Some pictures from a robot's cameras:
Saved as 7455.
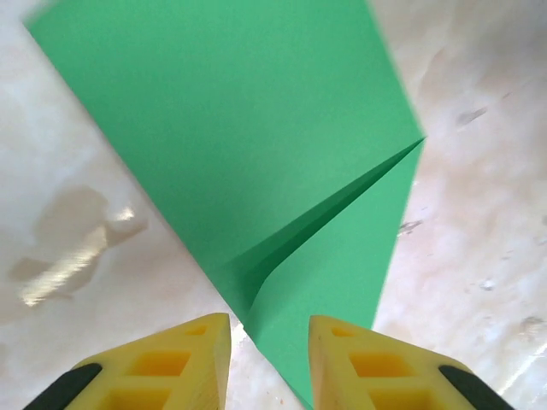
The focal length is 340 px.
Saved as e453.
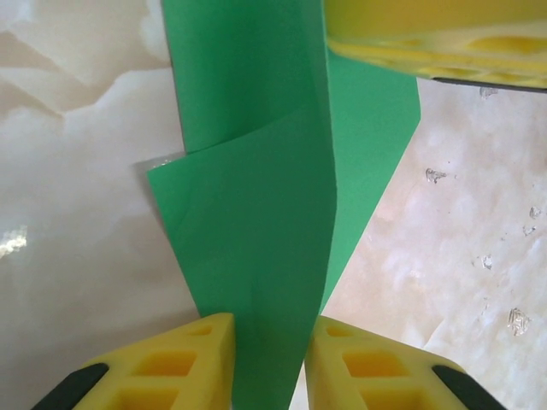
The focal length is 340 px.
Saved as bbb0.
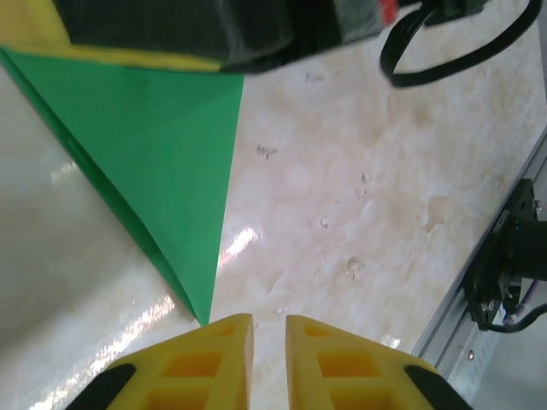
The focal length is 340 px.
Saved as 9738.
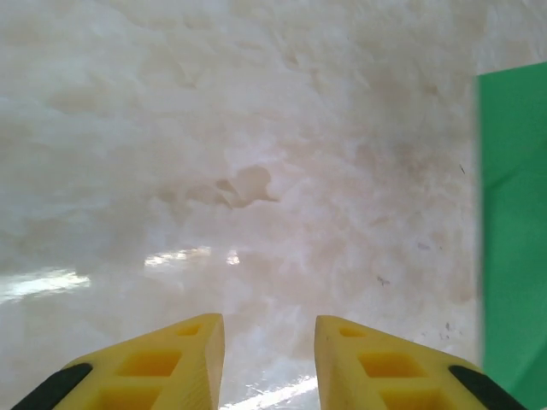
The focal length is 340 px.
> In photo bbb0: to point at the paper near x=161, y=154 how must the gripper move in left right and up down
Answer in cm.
left: 4.3, then up: 3.3
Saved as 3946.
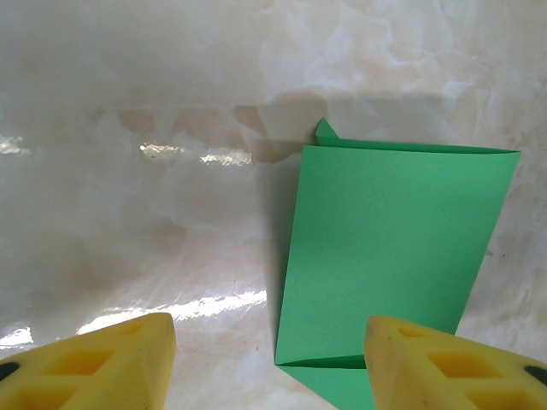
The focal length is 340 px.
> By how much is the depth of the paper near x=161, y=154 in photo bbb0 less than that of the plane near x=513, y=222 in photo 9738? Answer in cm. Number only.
19.4
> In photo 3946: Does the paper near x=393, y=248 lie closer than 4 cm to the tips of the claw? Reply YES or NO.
NO.
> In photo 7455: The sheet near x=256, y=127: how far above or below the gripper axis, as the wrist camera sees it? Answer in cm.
up: 4.5
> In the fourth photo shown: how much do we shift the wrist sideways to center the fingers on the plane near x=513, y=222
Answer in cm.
right: 23.8
